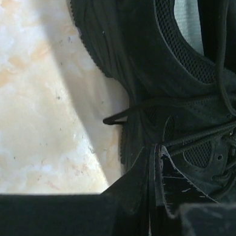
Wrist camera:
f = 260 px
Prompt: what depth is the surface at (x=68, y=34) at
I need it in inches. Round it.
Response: Close to 8 in.

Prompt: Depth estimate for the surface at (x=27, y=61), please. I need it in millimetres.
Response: Estimated at 193 mm.

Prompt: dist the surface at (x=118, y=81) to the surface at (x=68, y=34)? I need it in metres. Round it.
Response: 0.05 m

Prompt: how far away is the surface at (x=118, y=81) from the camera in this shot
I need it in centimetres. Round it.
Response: It's about 21 cm away.

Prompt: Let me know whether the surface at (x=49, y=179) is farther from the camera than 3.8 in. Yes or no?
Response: Yes.

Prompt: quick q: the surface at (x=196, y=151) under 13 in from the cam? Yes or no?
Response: Yes.

